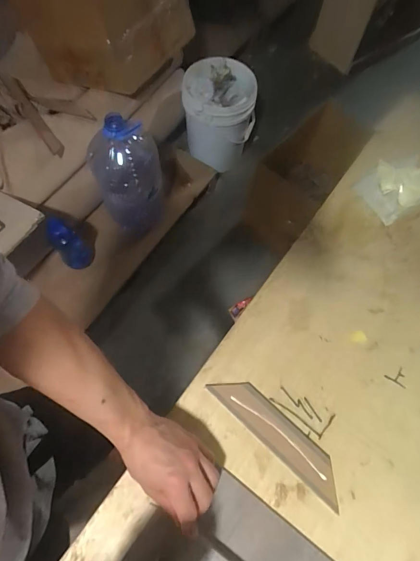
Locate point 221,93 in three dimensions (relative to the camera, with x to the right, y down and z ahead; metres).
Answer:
(0.048, -0.771, 1.420)

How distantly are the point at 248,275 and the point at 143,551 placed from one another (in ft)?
3.89

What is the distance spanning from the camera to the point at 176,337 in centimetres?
149.1

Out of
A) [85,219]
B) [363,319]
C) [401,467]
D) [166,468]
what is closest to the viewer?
[166,468]

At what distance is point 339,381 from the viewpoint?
0.51 m

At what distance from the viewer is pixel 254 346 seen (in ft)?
1.71

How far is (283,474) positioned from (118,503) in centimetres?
21.7

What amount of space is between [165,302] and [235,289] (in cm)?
33.4

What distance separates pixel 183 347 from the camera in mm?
1458

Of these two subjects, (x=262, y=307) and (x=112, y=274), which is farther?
(x=112, y=274)

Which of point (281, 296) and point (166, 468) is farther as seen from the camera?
point (281, 296)

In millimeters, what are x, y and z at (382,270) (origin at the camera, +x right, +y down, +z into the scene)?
(295, -18, 591)

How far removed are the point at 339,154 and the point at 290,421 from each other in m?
1.21

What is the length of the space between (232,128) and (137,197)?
50.6 centimetres

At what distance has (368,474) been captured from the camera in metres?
0.47

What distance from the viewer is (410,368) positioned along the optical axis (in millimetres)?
527

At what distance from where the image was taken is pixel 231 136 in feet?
4.71

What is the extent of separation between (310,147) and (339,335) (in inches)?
40.16

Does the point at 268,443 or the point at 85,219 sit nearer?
the point at 268,443

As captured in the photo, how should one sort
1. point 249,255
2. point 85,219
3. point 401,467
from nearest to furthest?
point 401,467 → point 85,219 → point 249,255

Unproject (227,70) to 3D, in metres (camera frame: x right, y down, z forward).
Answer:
(0.071, -0.849, 1.398)

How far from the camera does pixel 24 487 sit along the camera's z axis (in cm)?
37.5

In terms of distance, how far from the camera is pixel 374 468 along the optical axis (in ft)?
1.54
